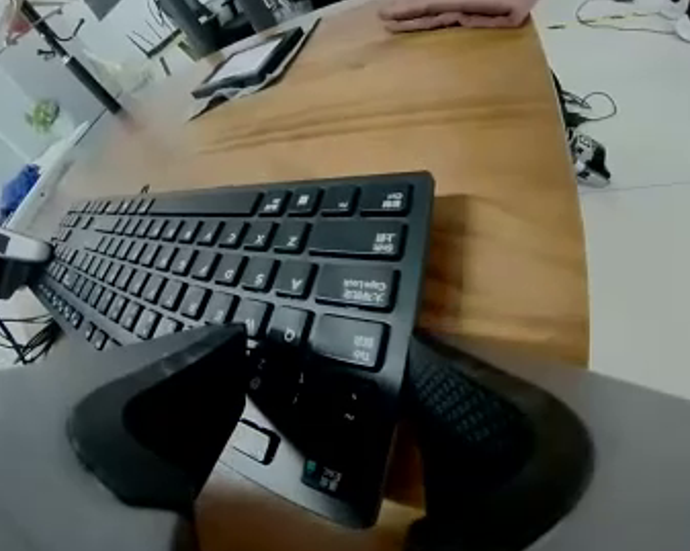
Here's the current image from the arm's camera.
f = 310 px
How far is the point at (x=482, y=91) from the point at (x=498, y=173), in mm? 71 millimetres
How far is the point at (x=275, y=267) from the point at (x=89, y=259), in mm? 144 millimetres
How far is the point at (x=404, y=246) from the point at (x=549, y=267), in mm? 63 millimetres
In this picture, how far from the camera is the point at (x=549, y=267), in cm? 11.3 centimetres
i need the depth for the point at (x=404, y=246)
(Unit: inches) 4.1 inches
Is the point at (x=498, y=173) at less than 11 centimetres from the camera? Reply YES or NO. NO
